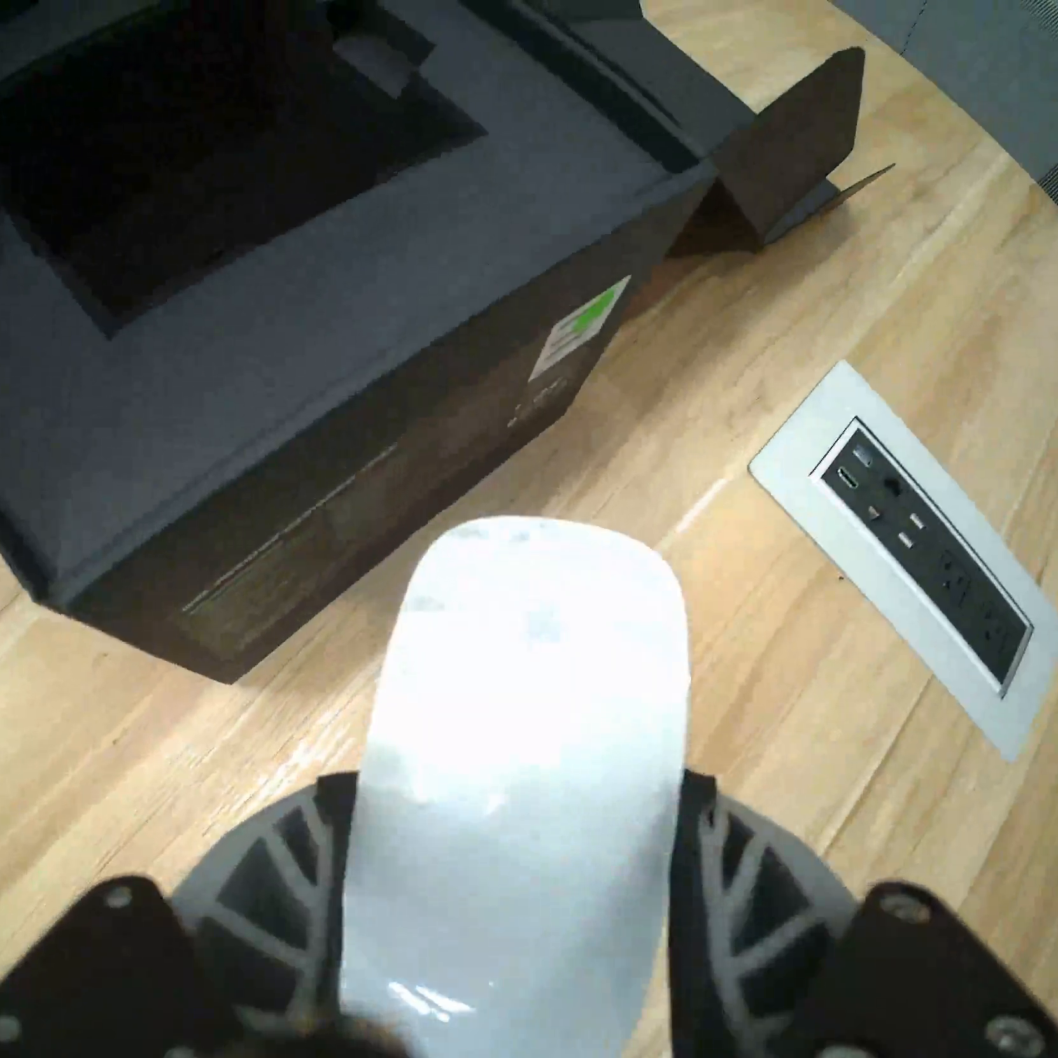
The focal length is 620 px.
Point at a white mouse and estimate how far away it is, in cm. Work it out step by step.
Position in the image: (524, 759)
Edges: (358, 783), (674, 824)
Apparent span = sqrt((674 - 358)^2 + (824 - 783)^2) = 319 px
True span: about 5.6 cm
Depth = focal length * true span / apparent span = 620 * 5.6 / 319 = 10.9 cm
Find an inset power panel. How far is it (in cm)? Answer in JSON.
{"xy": [911, 563], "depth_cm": 34.9}
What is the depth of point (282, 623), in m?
0.236
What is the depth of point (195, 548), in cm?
13.2
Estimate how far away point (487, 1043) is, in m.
0.102
